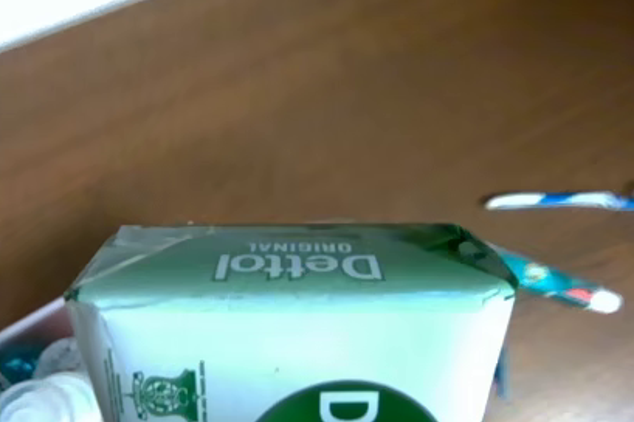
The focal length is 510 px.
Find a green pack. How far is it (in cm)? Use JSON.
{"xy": [290, 345], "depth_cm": 6.0}
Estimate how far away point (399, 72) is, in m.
0.481
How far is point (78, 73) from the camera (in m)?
0.445
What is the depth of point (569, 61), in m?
0.505
